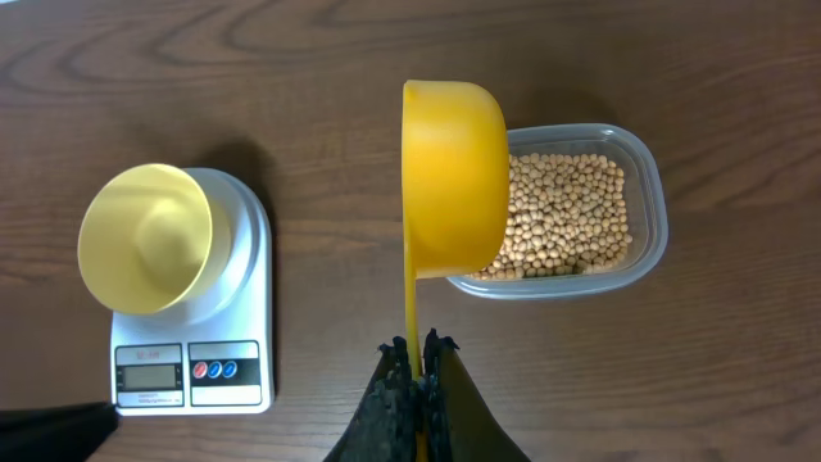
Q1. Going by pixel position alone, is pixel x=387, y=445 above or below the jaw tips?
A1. below

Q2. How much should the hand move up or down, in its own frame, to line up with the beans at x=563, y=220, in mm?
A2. down: 52

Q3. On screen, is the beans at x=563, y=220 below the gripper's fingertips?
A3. no

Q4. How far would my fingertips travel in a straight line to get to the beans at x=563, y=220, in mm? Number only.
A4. 249

